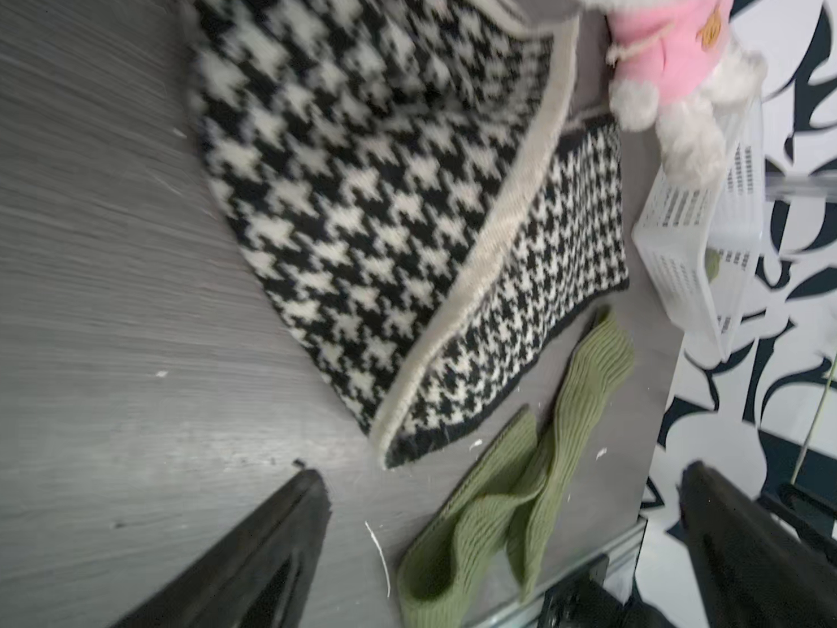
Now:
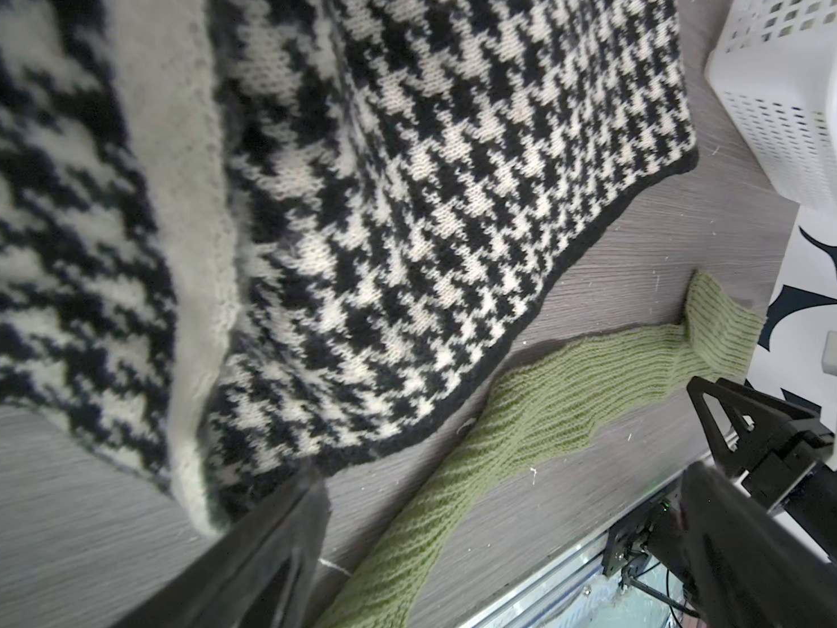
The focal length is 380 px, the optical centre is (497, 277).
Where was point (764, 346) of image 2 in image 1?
[662, 444]
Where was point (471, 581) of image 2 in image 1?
hidden
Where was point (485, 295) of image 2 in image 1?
[518, 341]
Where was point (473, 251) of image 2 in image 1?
[519, 311]
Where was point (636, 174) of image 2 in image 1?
[594, 288]
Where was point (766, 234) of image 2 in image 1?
[663, 352]
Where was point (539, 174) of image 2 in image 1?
[555, 275]
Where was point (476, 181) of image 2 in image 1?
[527, 272]
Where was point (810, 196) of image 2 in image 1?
[691, 325]
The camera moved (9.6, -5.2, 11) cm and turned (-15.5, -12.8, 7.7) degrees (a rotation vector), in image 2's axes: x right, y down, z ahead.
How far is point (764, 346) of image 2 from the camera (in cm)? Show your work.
Same point in image 1: (662, 444)
Lens distortion: small, but non-square pixels can throw off triangulation
Depth ≈ 67.1 cm
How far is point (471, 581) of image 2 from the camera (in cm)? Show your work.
Same point in image 1: hidden, so can't triangulate
Depth ≈ 31.1 cm
